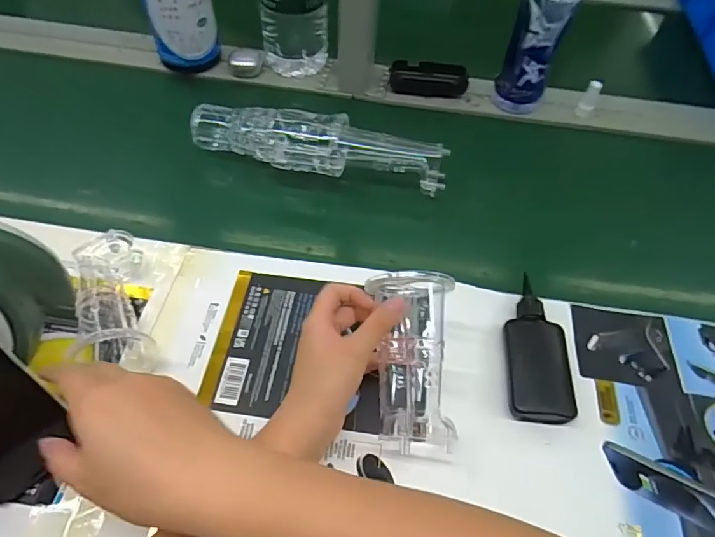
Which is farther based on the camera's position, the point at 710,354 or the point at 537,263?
the point at 537,263

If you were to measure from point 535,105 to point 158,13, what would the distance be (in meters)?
0.520

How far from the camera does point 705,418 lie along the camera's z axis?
424mm

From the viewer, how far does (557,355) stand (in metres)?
0.433

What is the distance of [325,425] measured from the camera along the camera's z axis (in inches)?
13.14

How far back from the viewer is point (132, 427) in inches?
9.90

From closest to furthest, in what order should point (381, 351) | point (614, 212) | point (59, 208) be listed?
1. point (381, 351)
2. point (59, 208)
3. point (614, 212)

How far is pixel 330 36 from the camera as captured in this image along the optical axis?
26.94 inches

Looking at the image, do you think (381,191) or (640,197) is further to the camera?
(640,197)

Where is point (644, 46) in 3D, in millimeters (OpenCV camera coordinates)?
(608, -471, 1008)

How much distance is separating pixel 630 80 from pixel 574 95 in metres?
0.522

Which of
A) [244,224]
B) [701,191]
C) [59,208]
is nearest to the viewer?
[59,208]

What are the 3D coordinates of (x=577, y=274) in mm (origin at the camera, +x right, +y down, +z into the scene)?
(351, 10, 759)

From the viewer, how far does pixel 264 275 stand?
482 millimetres

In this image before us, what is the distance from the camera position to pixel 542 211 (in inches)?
30.63

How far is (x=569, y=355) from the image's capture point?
1.439 ft

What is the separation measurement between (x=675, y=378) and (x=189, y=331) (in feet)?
1.485

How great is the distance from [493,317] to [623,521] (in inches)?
7.43

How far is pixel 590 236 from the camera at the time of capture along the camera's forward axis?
735mm

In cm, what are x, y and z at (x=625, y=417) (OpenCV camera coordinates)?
(23.6, 13.1, 41.8)

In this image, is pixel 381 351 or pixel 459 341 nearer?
pixel 381 351

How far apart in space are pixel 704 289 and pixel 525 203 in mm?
278

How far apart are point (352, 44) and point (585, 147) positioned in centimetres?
37.5
